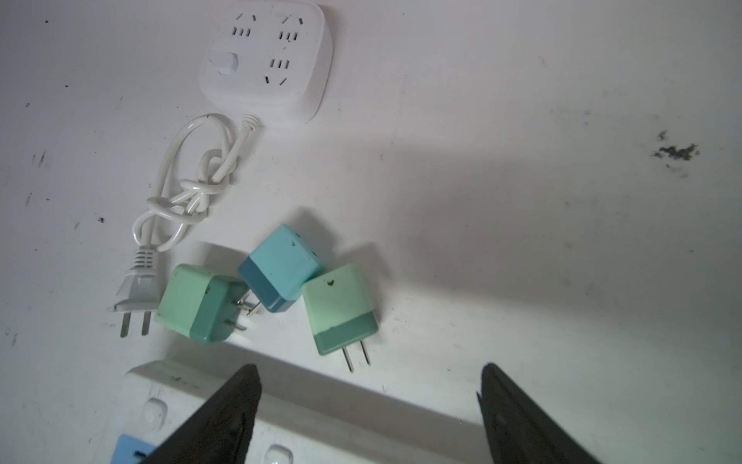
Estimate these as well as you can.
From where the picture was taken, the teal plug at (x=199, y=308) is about 17.5 centimetres away.
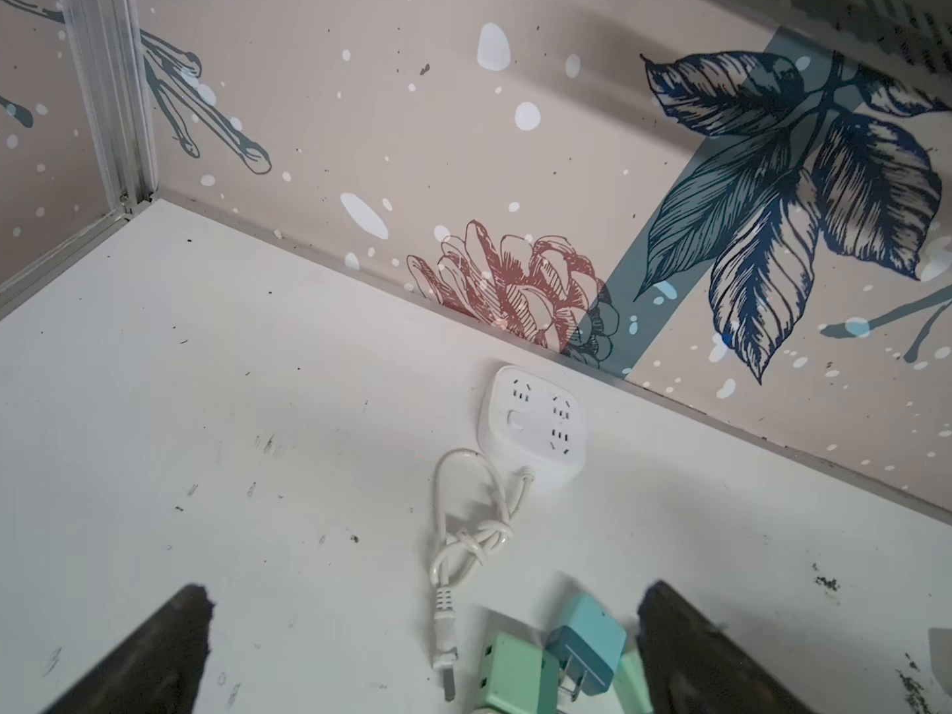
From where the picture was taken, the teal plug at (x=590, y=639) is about 31.0 centimetres away.
